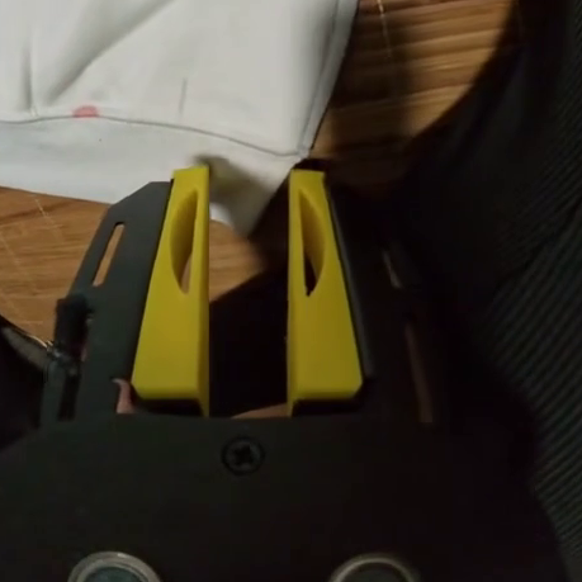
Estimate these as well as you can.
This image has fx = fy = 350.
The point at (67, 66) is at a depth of 6 inches.
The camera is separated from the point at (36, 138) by 8 inches.
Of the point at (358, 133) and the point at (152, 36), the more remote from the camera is the point at (358, 133).
